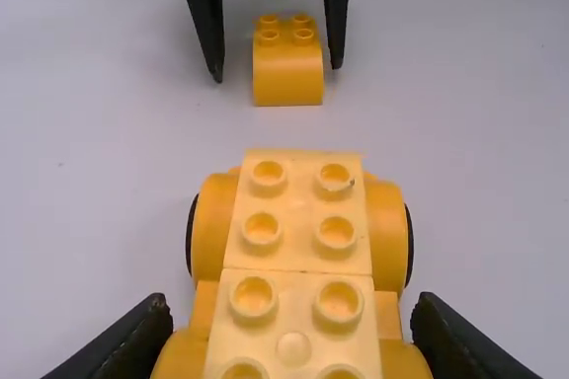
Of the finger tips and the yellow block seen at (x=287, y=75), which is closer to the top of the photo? The yellow block seen at (x=287, y=75).
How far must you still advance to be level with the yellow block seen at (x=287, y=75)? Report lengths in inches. Roughly 4.2 in.
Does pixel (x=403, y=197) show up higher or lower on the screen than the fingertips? Higher.
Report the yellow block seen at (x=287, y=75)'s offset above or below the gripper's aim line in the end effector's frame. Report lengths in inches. Up 1.5 in.
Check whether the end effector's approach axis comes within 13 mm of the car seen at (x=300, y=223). No
